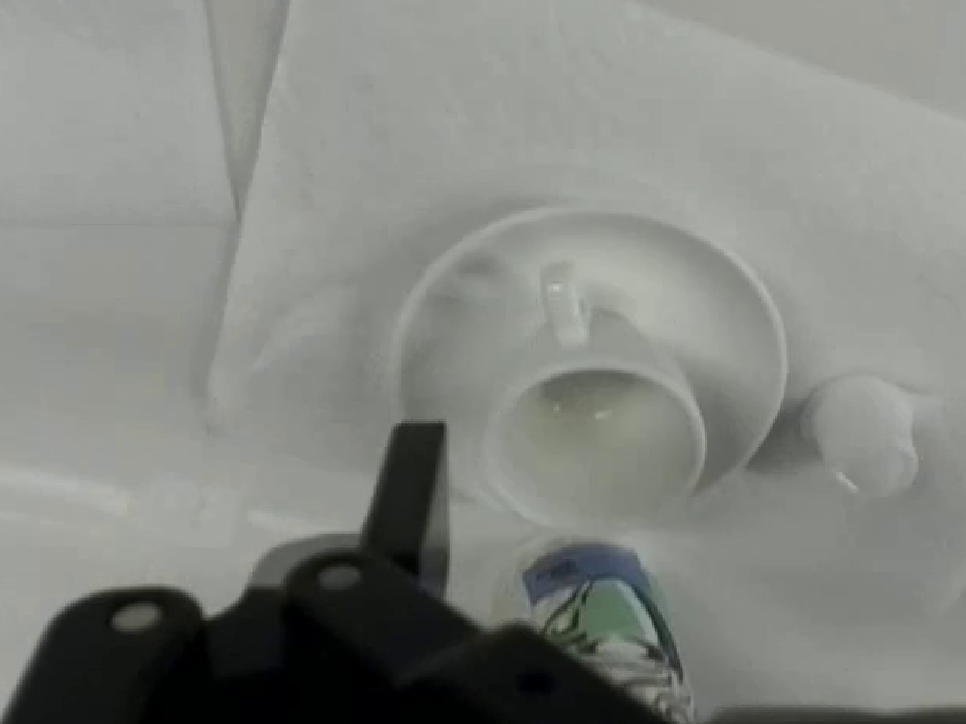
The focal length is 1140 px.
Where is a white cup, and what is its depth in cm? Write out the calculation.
Location: (589, 414)
Endpoints: (497, 366), (702, 466)
Span in pixels = sqrt((702 - 497)^2 + (466 - 366)^2) = 228 px
Physical span: about 7.5 cm
Depth = focal length * physical span / span in pixels = 1140 * 7.5 / 228 = 37.5 cm
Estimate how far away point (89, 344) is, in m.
0.366
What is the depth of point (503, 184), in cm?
33.3
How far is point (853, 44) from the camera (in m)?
0.309
